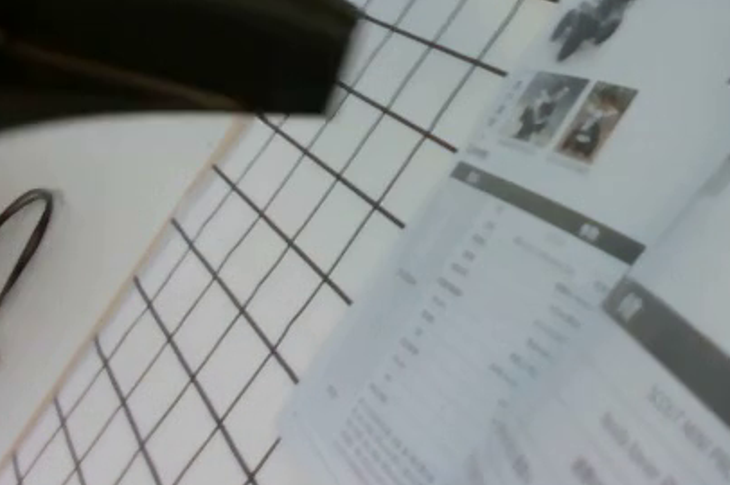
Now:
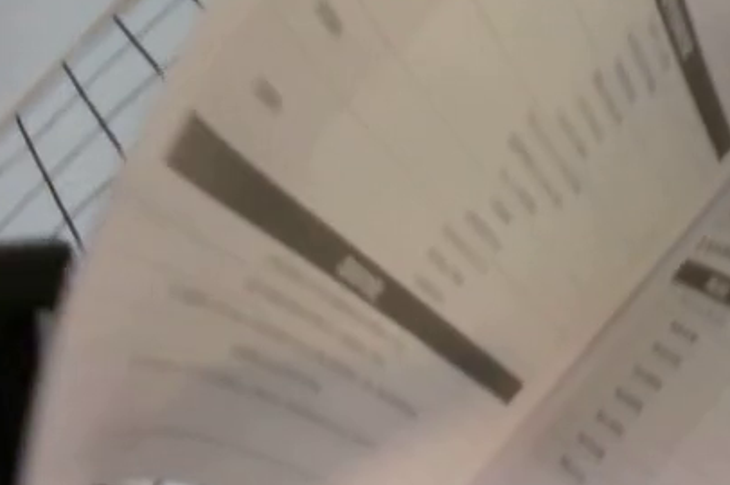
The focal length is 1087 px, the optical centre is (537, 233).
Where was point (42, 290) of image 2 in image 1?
moved
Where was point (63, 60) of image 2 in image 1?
[172, 217]
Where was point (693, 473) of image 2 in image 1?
out of view
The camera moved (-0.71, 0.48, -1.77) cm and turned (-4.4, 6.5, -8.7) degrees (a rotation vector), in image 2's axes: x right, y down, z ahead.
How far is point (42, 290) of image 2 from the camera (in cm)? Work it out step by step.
Same point in image 1: it moved, so can't triangulate
Estimated depth ≈ 16.8 cm
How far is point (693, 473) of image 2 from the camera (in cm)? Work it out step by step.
Same point in image 1: out of view, so can't triangulate
Estimated depth ≈ 26.6 cm
